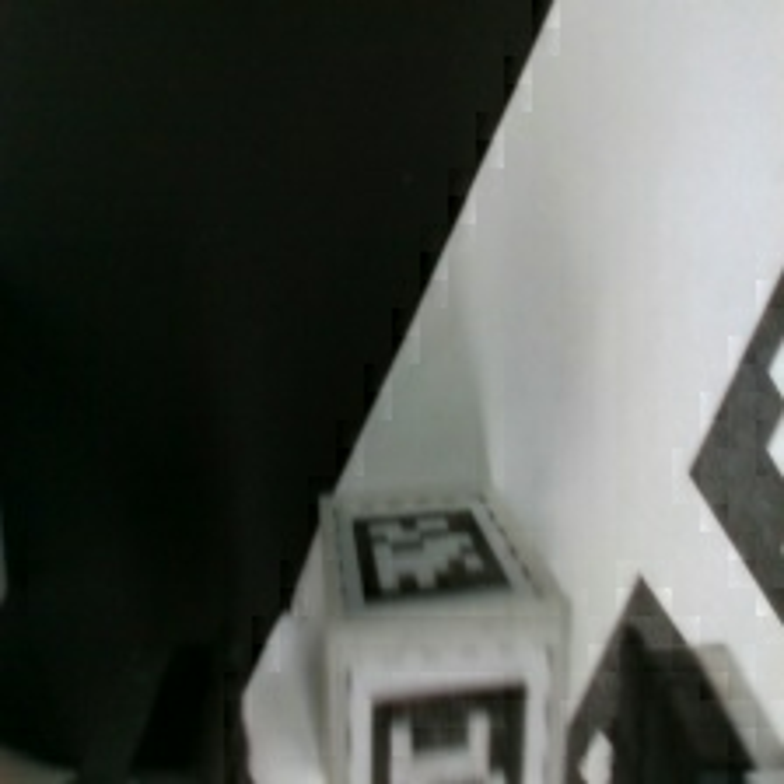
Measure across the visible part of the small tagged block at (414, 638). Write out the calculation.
Physical size ≈ 2.9 cm
Edges: (327, 638), (561, 638)
Apparent size = 561 − 327 = 234 px
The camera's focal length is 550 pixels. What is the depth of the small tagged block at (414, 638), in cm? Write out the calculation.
Depth = focal length × physical size / apparent size = 550 × 2.9 / 234 = 6.8 cm
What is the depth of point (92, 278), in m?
0.083
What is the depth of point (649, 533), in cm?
10.4
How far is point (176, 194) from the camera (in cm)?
8.4
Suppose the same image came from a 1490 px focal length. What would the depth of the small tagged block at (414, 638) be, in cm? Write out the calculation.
Depth = focal length × physical size / apparent size = 1490 × 2.9 / 234 = 18.5 cm
